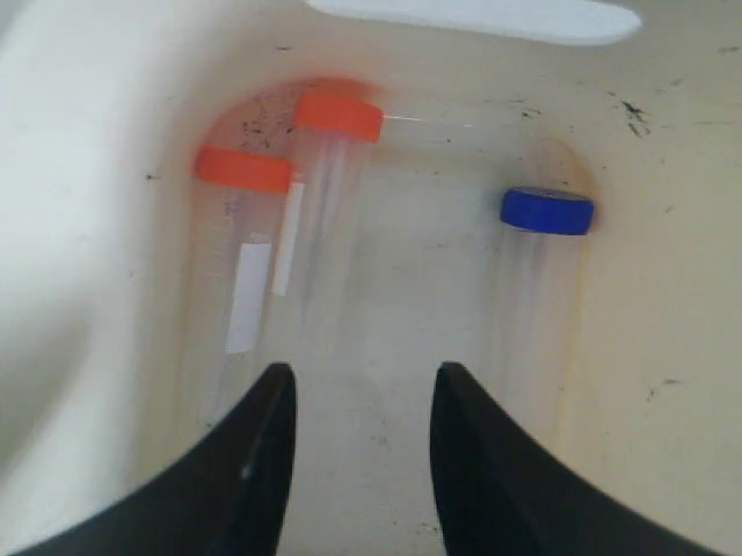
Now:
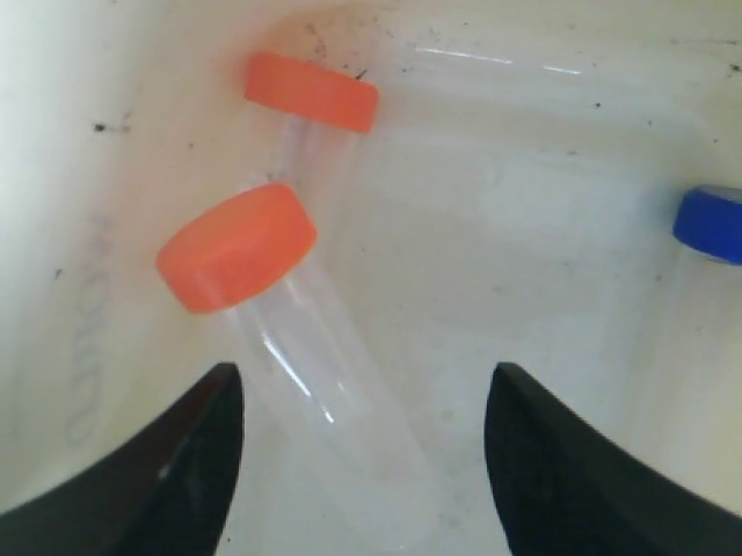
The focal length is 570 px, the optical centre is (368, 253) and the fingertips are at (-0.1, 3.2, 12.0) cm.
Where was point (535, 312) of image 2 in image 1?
[421, 282]
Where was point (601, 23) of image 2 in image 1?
[444, 91]
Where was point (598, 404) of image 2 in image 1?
[462, 340]
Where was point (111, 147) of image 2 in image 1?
[152, 189]
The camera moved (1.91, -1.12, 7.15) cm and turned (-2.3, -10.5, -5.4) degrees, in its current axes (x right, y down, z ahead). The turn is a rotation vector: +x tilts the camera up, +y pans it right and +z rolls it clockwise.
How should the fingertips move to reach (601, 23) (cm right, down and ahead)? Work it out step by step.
Same point in image 1: (444, 91)
Lens distortion: small
Corrected for the turn = (444, 91) rotated by (2.3, 10.5, 5.4) degrees = (573, 71)
Parallax in y = 71 − 23 = 48 px
Pixels from centre = 71 − 253 = -182 px
Depth = (focal length × move down − pixels from centre × move ahead) ÷ parallax = (570 × (-1.12) − (-182) × 7.15) ÷ 48 = (-638.4 − (-1301.3)) ÷ 48 = 662.9 ÷ 48 = 13.8 cm
Right of the camera = (x − centre x) × depth ÷ focal length = (601 − 368) × 13.8 ÷ 570 = 5.6 cm
Down from the camera = (y − centre y) × depth ÷ focal length = (23 − 253) × 13.8 ÷ 570 = -5.6 cm
Offset = (right, down, depth) − fingertips = (5.6, -5.6, 13.8) − (-0.1, 3.2, 12.0) = (5.7, -8.8, 1.8) cm
Would closing now pinch that exact spot? no
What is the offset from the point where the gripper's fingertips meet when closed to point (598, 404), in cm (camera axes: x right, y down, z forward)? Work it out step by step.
Same point in image 1: (462, 340)
Lens distortion: small
Corrected for the turn = (462, 340) rotated by (2.3, 10.5, 5.4) degrees = (565, 334)
Parallax in y = 334 − 404 = -70 px
Pixels from centre = 334 − 253 = 81 px
Depth = (focal length × move down − pixels from centre × move ahead) ÷ parallax = (570 × (-1.12) − 81 × 7.15) ÷ (-70) = (-638.4 − 579.15) ÷ (-70) = -1217.55 ÷ (-70) = 17.4 cm
Right of the camera = (x − centre x) × depth ÷ focal length = (598 − 368) × 17.4 ÷ 570 = 7.0 cm
Down from the camera = (y − centre y) × depth ÷ focal length = (404 − 253) × 17.4 ÷ 570 = 4.6 cm
Offset = (right, down, depth) − fingertips = (7.0, 4.6, 17.4) − (-0.1, 3.2, 12.0) = (7.1, 1.4, 5.4) cm
Would closing now pinch that exact spot? no
